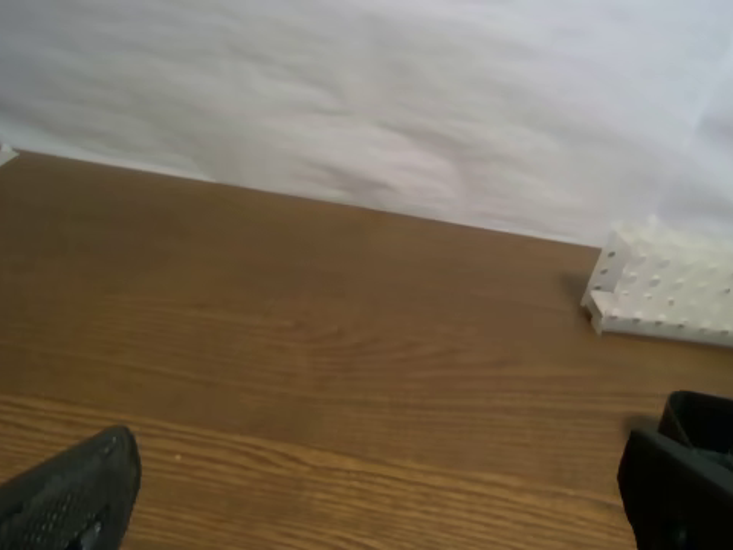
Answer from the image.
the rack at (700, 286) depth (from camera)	43 cm
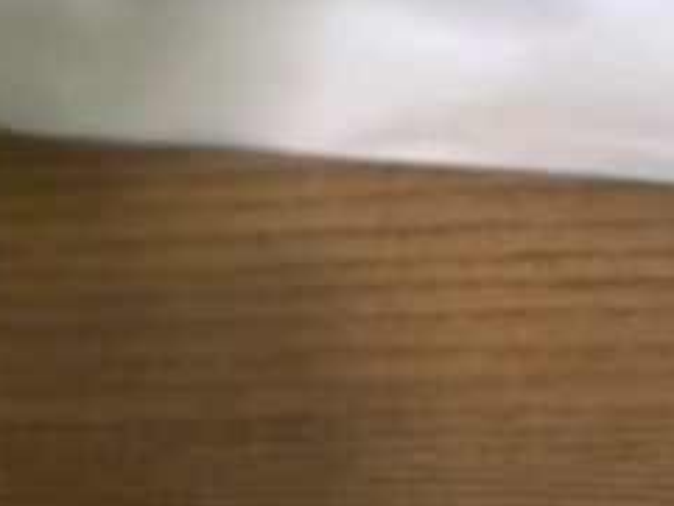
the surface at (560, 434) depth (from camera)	25 cm
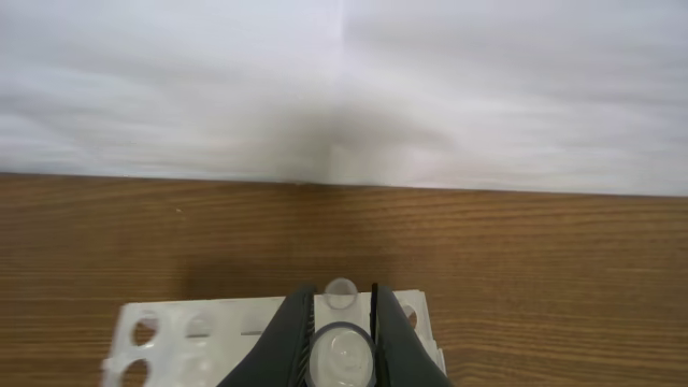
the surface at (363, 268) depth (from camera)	32 cm
